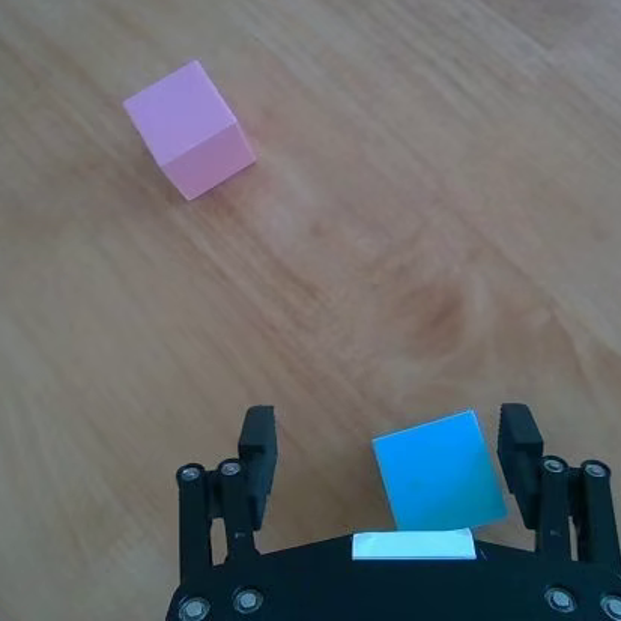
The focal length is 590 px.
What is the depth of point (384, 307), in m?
0.21
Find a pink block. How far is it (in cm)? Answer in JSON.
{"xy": [188, 128], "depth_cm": 19.8}
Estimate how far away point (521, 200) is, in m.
0.21
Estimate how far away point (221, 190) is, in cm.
22.4
